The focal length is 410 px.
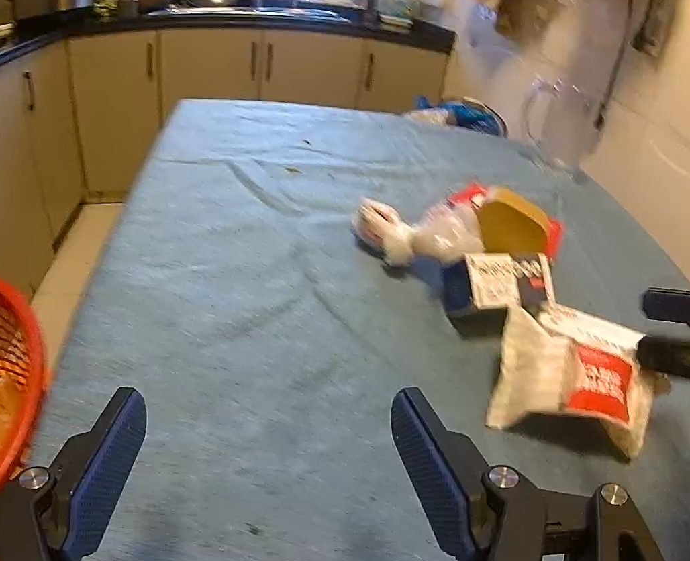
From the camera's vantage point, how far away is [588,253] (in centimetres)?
40.9

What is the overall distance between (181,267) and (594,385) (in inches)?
10.52

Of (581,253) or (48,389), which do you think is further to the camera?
(581,253)

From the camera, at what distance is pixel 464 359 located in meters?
0.249

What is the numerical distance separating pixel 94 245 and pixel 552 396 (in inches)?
60.59

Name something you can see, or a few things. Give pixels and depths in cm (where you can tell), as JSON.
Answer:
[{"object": "blue bag", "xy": [468, 113], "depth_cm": 98.4}, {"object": "white-and-red bag", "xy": [568, 382], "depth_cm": 20.0}, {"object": "blue-grey tablecloth", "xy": [246, 274], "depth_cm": 26.7}, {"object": "clear pitcher", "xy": [555, 120]}, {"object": "blue-and-white box", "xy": [508, 284], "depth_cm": 25.8}]

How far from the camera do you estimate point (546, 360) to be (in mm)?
209

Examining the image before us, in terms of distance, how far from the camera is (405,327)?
260 millimetres

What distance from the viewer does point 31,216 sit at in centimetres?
102.1

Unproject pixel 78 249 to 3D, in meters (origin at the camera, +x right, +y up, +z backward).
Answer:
(-0.971, 0.120, -1.286)

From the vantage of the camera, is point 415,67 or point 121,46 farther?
point 415,67

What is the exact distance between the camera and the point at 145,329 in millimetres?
211

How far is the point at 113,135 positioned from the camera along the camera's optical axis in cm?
134.7

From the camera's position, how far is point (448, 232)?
273 mm

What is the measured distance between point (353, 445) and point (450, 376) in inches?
3.09

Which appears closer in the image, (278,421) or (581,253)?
(278,421)

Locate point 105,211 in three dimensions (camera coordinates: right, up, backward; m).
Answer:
(-0.986, 0.298, -1.493)

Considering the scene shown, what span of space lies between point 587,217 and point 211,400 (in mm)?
524
